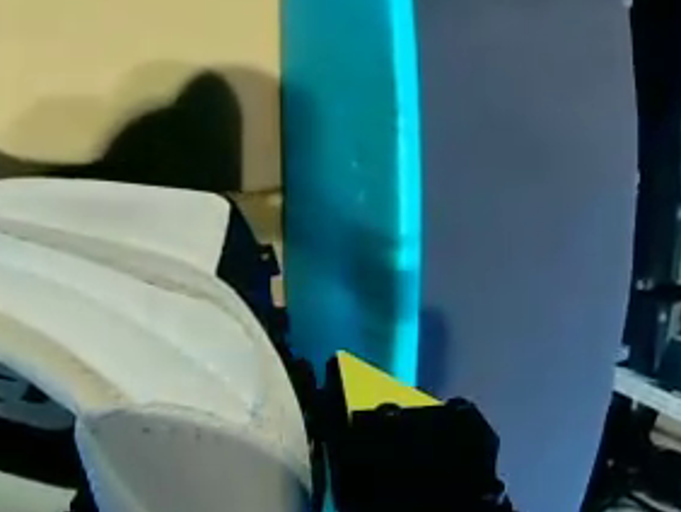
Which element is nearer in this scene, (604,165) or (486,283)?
(486,283)

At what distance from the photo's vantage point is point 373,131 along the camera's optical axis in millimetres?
169

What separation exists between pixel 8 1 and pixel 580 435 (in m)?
0.56

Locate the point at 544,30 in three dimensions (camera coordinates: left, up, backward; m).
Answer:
(-0.159, 0.163, -0.335)

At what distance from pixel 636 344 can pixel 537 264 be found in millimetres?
1143

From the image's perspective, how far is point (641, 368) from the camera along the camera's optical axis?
1228 mm

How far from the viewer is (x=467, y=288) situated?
1.136 feet

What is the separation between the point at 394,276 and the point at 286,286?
0.456 ft

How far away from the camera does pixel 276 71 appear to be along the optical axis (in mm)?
266

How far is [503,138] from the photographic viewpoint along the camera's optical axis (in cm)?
33.6

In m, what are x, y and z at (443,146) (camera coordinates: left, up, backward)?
(-0.068, 0.070, -0.321)

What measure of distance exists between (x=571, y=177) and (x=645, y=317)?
1.10 metres

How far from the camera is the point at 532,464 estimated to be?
0.41m

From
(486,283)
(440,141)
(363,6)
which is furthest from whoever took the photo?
(486,283)

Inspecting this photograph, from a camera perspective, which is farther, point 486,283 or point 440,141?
point 486,283

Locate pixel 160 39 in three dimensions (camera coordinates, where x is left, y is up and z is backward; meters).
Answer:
(0.095, 0.113, -0.240)

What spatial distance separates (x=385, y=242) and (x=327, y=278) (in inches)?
2.55

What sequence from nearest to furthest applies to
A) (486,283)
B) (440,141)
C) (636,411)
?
(440,141), (486,283), (636,411)

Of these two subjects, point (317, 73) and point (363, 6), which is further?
point (317, 73)

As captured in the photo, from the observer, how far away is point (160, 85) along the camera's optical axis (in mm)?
246

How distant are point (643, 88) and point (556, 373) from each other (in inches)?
27.62

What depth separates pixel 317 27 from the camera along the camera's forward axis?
208 mm

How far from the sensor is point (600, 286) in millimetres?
401
